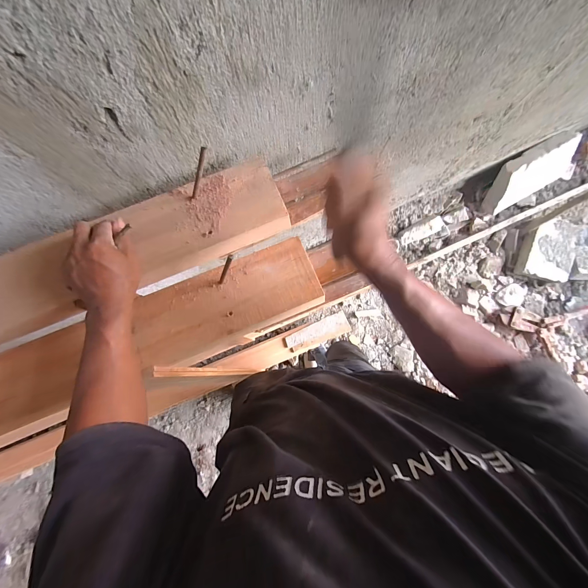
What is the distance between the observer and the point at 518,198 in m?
1.245

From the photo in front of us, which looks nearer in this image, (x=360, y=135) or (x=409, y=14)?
(x=409, y=14)

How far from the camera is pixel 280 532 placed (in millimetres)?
183

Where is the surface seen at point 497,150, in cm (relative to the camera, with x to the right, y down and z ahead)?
(77.0, -54.4, 102.7)

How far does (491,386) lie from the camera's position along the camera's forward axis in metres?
0.258

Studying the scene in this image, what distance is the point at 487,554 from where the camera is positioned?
0.142 m

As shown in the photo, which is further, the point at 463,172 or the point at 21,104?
the point at 463,172

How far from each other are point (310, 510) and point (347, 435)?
0.075 meters

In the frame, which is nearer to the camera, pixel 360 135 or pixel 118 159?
pixel 118 159

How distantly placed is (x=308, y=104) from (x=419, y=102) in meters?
0.257

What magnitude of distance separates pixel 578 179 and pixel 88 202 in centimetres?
190.8

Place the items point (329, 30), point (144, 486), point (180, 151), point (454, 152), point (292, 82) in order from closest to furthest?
point (144, 486) → point (329, 30) → point (292, 82) → point (180, 151) → point (454, 152)

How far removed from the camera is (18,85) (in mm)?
252

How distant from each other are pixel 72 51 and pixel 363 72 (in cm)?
34.5

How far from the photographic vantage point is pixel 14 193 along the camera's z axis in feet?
1.176

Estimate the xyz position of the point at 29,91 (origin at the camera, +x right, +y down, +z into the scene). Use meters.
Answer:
(-0.237, -0.183, 0.260)

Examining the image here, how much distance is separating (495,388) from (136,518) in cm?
33.1

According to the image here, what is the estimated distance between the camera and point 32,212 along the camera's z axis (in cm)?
40.6

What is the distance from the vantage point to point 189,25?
0.259m

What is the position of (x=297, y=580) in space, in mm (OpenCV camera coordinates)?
(2, 156, 155)

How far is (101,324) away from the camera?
0.350m

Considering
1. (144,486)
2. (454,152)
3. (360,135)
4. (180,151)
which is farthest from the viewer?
(454,152)

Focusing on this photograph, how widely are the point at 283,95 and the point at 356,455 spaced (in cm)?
43.3
